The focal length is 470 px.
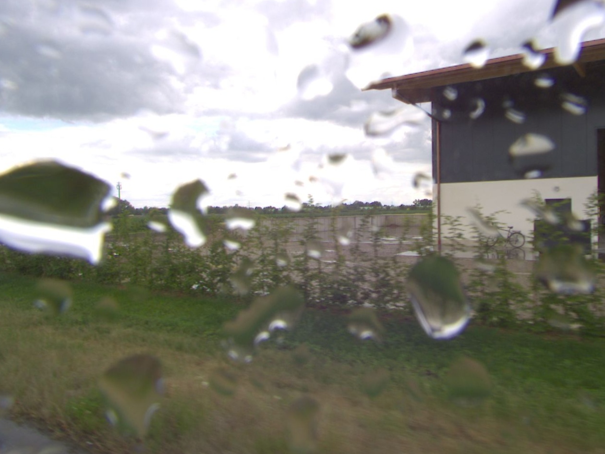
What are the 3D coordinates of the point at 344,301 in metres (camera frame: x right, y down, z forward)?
(0.74, 1.24, 8.15)

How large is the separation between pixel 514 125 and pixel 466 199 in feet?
13.2

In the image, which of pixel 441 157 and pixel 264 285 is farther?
pixel 441 157

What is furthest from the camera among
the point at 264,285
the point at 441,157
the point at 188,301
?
the point at 441,157

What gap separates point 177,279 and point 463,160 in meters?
16.7

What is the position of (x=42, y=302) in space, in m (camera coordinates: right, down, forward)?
(-5.82, 1.63, 11.23)

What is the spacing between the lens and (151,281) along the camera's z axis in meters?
11.2

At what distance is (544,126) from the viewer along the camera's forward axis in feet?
67.1

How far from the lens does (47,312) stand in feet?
29.2

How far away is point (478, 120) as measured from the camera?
22.2m

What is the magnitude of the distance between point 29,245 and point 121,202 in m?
4.68

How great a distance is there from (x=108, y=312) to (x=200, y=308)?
1826 mm

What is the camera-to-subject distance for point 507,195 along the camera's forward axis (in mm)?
21517

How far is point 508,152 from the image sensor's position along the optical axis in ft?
70.3

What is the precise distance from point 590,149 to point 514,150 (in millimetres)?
3170

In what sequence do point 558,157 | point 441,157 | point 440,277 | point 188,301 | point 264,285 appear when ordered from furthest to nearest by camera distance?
point 441,157 → point 558,157 → point 188,301 → point 264,285 → point 440,277

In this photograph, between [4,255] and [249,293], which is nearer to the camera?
[249,293]

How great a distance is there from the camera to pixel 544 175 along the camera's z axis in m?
20.5

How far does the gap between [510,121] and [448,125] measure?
3.06 meters

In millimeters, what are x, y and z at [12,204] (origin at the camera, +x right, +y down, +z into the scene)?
(-8675, -667, 15019)

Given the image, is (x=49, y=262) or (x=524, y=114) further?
(x=524, y=114)

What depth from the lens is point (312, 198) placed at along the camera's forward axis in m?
8.53

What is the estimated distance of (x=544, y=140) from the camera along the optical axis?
20.5m
